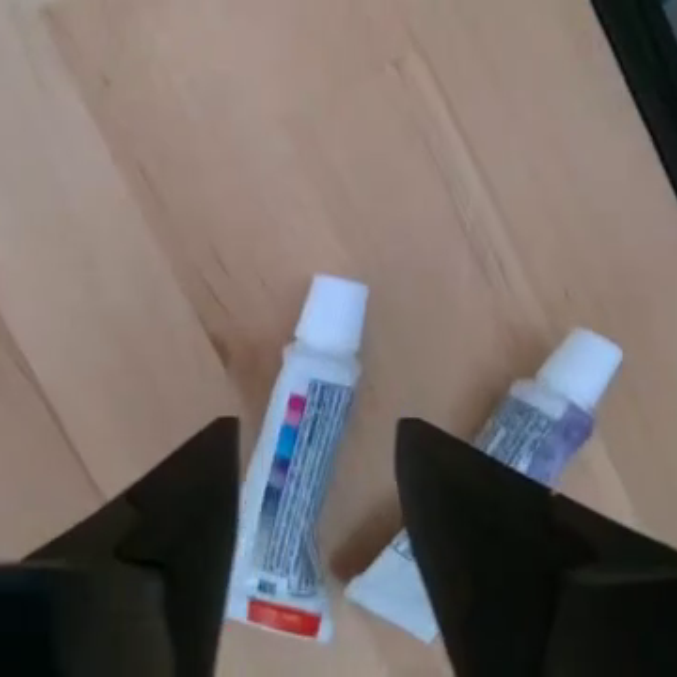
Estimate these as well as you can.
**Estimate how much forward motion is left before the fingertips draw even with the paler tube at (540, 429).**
4.4 centimetres

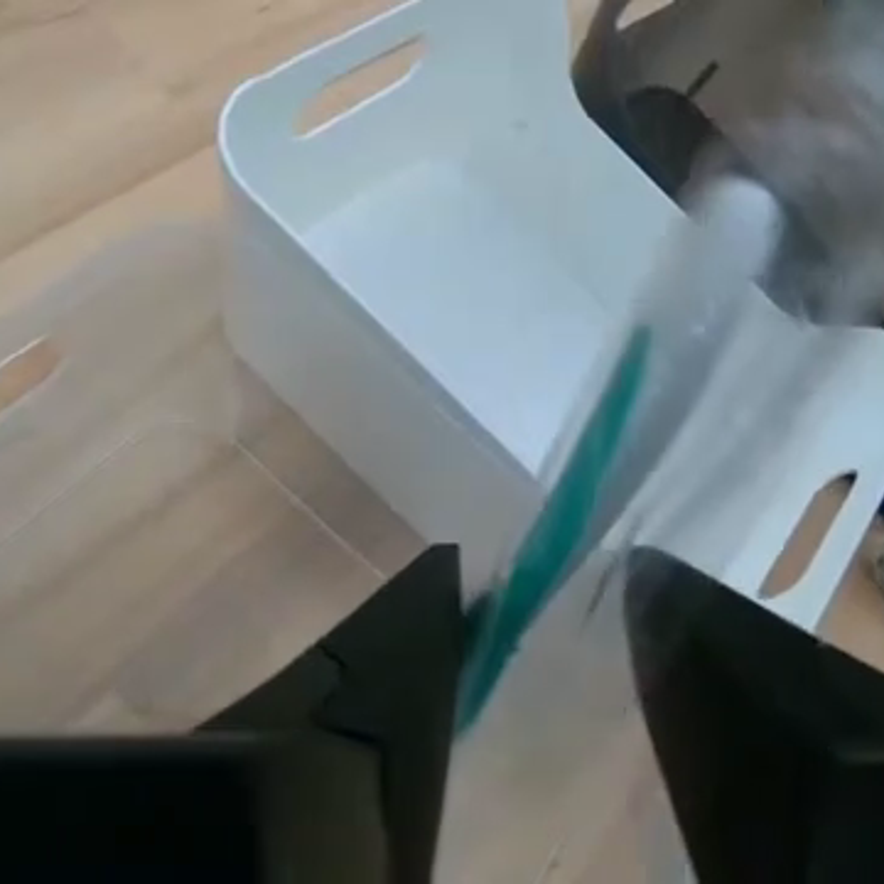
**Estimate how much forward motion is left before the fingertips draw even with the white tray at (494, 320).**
18.5 centimetres

